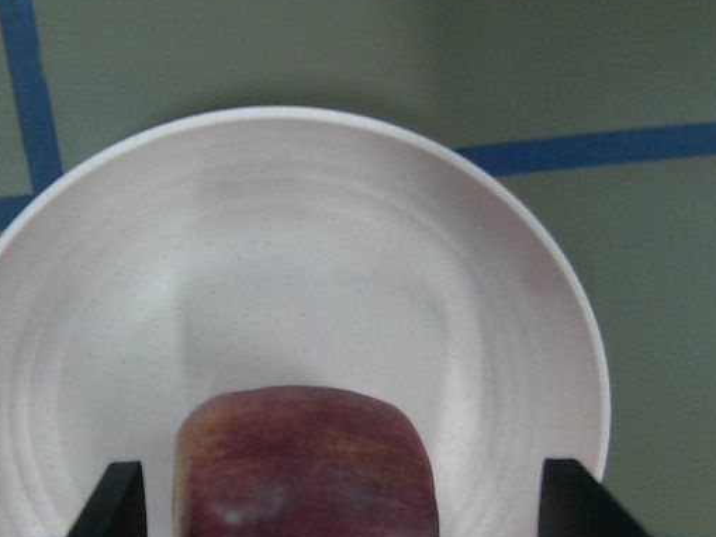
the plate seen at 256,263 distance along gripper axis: 0.050 meters
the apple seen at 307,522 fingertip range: 0.018 meters
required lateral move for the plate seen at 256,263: left
